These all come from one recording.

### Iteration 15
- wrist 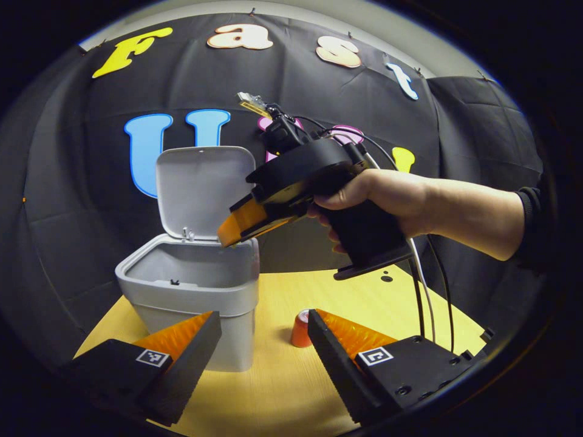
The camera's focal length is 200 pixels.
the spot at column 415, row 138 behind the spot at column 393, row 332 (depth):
24 cm.

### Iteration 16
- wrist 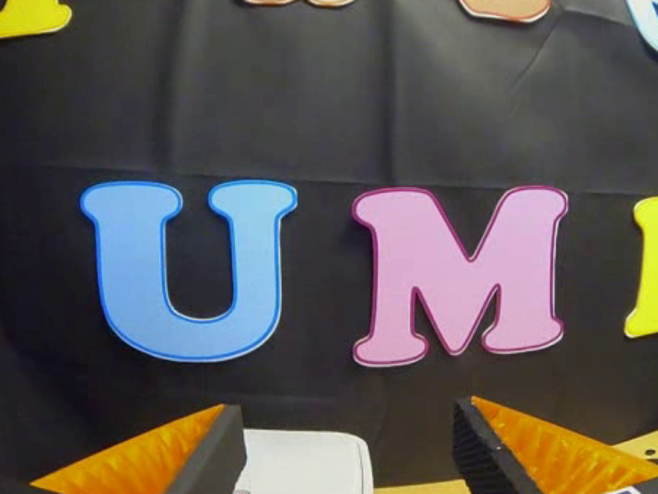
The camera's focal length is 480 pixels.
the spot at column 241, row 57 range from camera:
68 cm.
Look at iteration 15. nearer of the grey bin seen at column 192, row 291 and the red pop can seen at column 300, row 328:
The grey bin.
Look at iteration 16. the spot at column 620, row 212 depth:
72 cm.
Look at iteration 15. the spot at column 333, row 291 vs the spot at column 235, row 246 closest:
The spot at column 235, row 246.
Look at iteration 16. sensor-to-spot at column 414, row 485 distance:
78 cm.
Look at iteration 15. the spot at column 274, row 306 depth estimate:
54 cm.
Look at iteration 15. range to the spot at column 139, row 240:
52 cm.
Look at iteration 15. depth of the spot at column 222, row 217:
36 cm.
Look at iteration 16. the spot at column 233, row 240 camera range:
68 cm.
